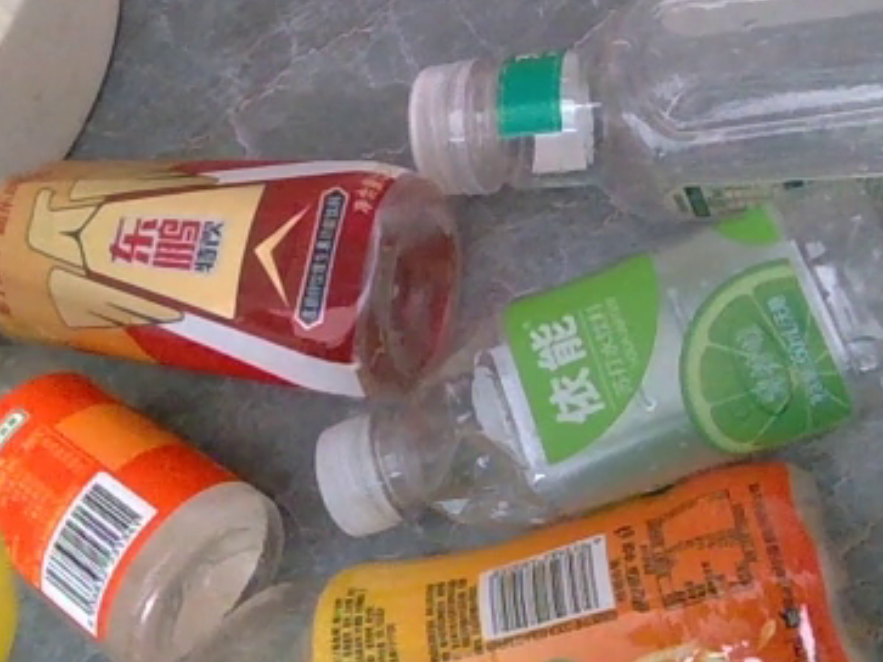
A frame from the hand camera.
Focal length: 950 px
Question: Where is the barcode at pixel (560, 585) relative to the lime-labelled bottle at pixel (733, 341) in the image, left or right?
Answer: left

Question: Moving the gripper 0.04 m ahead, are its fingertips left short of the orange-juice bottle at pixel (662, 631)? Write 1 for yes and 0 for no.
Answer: 1

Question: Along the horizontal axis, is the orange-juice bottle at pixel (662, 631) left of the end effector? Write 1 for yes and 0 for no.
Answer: 0

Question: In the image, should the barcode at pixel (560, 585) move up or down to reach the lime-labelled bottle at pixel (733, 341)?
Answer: up

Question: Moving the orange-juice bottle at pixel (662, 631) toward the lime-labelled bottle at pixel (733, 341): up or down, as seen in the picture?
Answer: up

